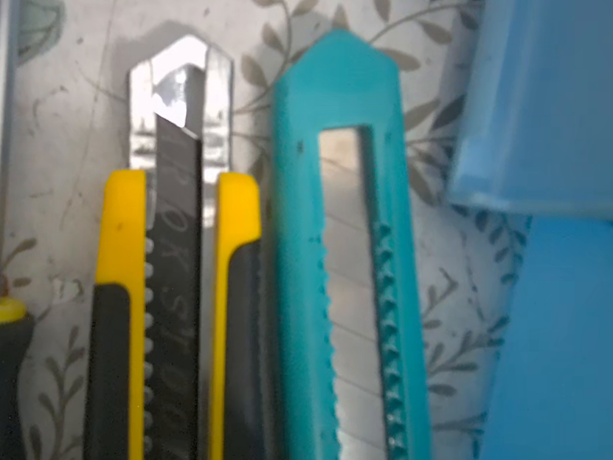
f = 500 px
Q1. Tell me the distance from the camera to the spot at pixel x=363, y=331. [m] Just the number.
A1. 0.105

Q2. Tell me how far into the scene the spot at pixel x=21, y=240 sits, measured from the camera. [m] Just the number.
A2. 0.085

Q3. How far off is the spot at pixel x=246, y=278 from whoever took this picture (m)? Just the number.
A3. 0.088

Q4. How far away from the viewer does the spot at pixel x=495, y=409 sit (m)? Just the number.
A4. 0.118

